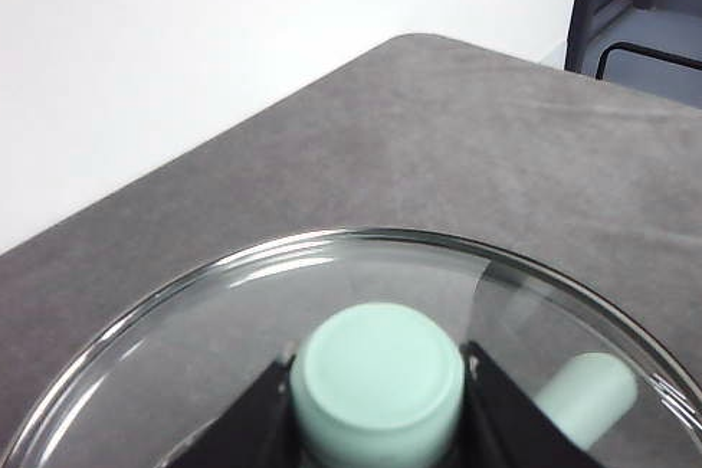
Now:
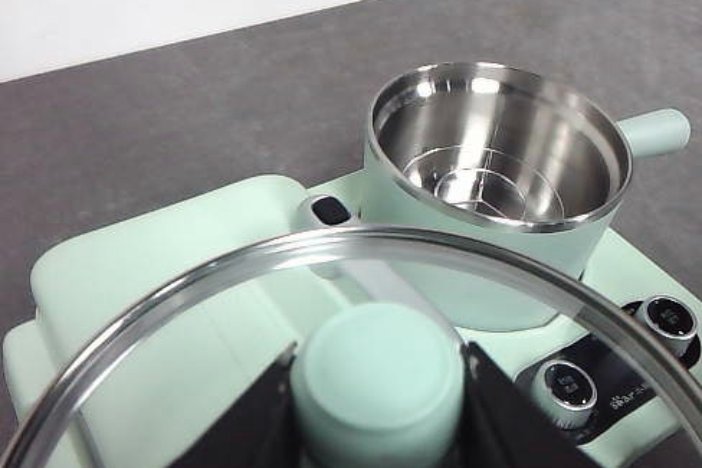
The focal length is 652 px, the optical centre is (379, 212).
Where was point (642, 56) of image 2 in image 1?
[495, 172]
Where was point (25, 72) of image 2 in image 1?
out of view
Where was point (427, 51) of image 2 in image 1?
[228, 244]
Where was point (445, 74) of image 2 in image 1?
hidden
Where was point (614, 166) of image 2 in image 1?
out of view
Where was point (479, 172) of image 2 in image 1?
out of view
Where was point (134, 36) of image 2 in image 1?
out of view
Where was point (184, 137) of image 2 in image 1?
out of view
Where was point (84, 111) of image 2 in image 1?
out of view
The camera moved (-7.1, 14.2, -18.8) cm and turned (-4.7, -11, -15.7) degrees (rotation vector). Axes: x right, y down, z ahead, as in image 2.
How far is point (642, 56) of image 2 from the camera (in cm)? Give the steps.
Same point in image 1: (495, 172)
Lens distortion: small
With the camera's turn undone = (495, 172) rotated by (4.7, 11, 15.7) degrees = (645, 168)
Parallax in y = 168 - 56 = 112 px
Pixels from centre = 168 - 212 = -44 px
Depth = (focal length × move down - pixels from centre × move ahead) / parallax = (652 × 14.2 - (-44) × (-18.8)) / 112 = (9258.4 - 827.2) / 112 = 8431.2 / 112 = 75.3 cm
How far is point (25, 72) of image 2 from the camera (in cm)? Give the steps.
Same point in image 1: out of view, so can't triangulate
Depth ≈ 62.2 cm
